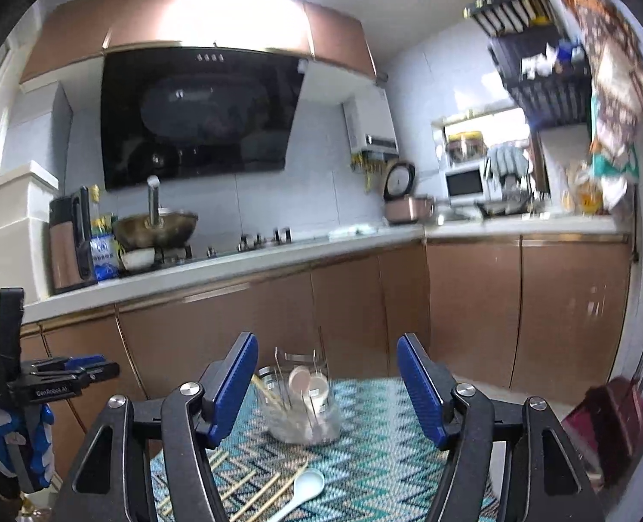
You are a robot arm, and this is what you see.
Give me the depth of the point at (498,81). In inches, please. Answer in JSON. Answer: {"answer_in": 40.6}
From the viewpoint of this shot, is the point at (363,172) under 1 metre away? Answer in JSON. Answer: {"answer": false}
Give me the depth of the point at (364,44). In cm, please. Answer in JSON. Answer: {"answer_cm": 112.9}
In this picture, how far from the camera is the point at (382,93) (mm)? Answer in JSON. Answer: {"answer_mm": 1562}
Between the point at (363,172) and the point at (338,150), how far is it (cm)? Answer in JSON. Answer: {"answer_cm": 22.1}
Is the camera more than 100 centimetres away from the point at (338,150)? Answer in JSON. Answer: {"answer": true}
